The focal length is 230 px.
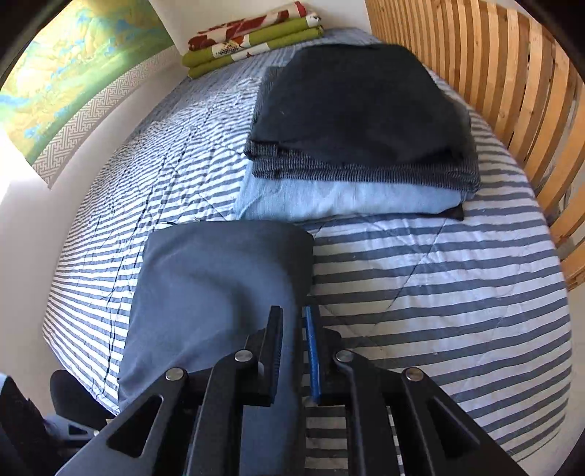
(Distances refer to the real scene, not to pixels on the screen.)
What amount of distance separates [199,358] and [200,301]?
2.05 inches

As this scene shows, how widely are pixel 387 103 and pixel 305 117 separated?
7.9 centimetres

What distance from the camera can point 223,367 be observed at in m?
0.07

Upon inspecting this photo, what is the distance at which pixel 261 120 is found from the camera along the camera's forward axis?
201 mm

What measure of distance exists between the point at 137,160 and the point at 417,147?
30.43 inches

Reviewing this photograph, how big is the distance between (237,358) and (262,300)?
102 millimetres

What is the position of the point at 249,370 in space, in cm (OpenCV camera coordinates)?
(-1.5, 4.3, 7.2)

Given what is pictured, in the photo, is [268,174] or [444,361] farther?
[268,174]

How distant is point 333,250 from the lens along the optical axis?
22.6 centimetres

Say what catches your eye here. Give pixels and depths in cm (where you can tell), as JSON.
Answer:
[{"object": "slatted wooden headboard", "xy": [512, 92]}, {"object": "striped bed", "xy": [438, 292], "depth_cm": 17.3}]

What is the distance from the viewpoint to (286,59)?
0.70 metres

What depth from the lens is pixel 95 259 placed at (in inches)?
15.57

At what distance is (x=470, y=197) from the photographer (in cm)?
18.6

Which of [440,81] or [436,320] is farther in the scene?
[440,81]

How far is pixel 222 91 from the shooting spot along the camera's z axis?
2.150ft

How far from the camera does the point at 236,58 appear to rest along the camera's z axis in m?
0.95

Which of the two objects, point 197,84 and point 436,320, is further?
point 197,84

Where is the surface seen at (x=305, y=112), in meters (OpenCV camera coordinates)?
(0.013, -0.130, 0.187)
